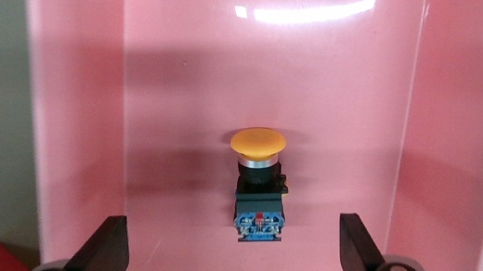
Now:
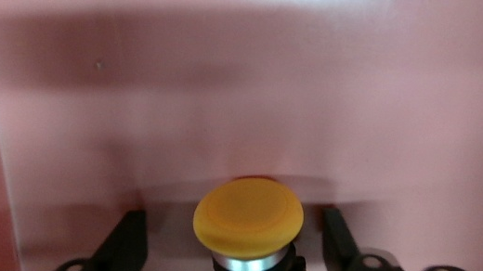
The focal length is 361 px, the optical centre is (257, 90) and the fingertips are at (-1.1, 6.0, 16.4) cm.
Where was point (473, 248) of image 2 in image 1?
[380, 178]
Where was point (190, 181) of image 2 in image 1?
[227, 130]
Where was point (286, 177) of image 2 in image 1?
[278, 129]
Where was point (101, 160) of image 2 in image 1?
[178, 118]
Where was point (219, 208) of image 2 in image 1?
[244, 137]
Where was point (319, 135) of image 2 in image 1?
[297, 107]
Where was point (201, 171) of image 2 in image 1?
[233, 124]
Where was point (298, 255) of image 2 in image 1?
[282, 173]
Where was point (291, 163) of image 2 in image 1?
[281, 122]
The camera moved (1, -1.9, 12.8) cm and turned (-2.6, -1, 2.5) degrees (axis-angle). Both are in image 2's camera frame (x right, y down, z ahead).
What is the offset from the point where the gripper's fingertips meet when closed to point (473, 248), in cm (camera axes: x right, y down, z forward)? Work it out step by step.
In image 1: (380, 178)
Lens distortion: small
Corrected for the turn = (380, 178) rotated by (2.6, 1, -2.5) degrees = (389, 156)
Disparity in y = 156 − 248 = -92 px
Pixels from centre = 156 − 90 = 66 px
Depth = (focal length × move down − pixels from centre × move ahead) ÷ disparity = (361 × (-1.9) − 66 × 12.8) ÷ (-92) = (-685.9 − 844.8) ÷ (-92) = -1530.7 ÷ (-92) = 16.6 cm
Right of the camera ≈ 10.1 cm
Down from the camera ≈ 7.4 cm
Offset = (right, down, depth) − fingertips = (10.1, 7.4, 16.6) − (-1.1, 6.0, 16.4) = (11.2, 1.4, 0.2) cm
Between the fingers? no
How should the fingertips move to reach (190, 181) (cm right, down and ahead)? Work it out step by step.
In image 1: (227, 130)
Lens distortion: small
Corrected for the turn = (227, 130) rotated by (2.6, 1, -2.5) degrees = (235, 115)
Disparity in y = 115 − 181 = -66 px
Pixels from centre = 115 − 90 = 25 px
Depth = (focal length × move down − pixels from centre × move ahead) ÷ disparity = (361 × (-1.9) − 25 × 12.8) ÷ (-66) = (-685.9 − 320) ÷ (-66) = -1005.9 ÷ (-66) = 15.2 cm
Right of the camera = (x − centre x) × depth ÷ focal length = (190 − 257) × 15.2 ÷ 361 = -2.8 cm
Down from the camera = (y − centre y) × depth ÷ focal length = (181 − 90) × 15.2 ÷ 361 = 3.8 cm
Offset = (right, down, depth) − fingertips = (-2.8, 3.8, 15.2) − (-1.1, 6.0, 16.4) = (-1.7, -2.2, -1.2) cm
Between the fingers? no
